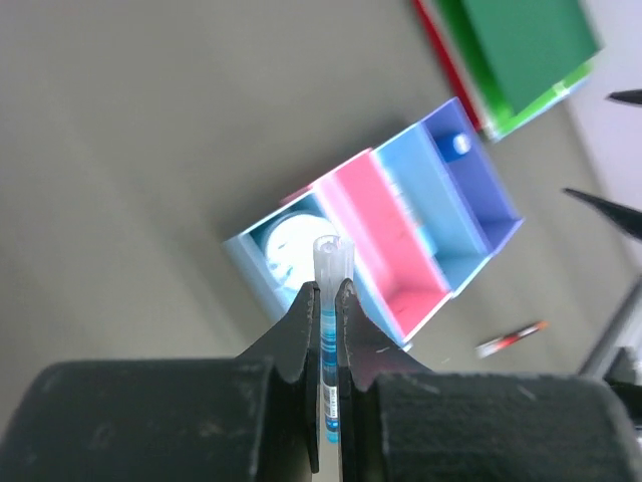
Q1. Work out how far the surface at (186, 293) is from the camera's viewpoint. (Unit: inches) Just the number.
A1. 13.3

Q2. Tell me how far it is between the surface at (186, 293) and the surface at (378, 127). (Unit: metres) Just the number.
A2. 0.289

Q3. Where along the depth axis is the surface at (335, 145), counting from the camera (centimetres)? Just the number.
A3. 43.4

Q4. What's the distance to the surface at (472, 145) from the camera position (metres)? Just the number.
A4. 0.449

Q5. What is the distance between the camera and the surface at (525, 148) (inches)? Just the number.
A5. 24.0

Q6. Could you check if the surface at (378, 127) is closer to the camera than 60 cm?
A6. yes

